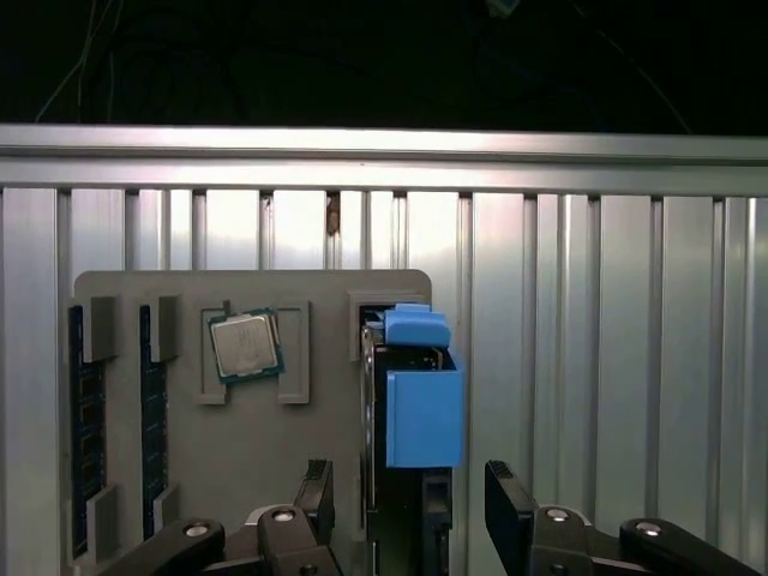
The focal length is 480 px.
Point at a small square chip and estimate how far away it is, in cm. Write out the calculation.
Position in the image: (246, 342)
Edges: (240, 313), (253, 378)
Size in the image = sqrt((253 - 240)**2 + (378 - 313)**2) = 66 px
Physical size ~ 3.7 cm
Distance = focal length * physical size / size in the image = 480 * 3.7 / 66 = 26.9 cm
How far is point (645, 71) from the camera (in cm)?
102.8
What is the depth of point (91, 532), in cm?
25.4
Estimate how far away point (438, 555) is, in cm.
13.3
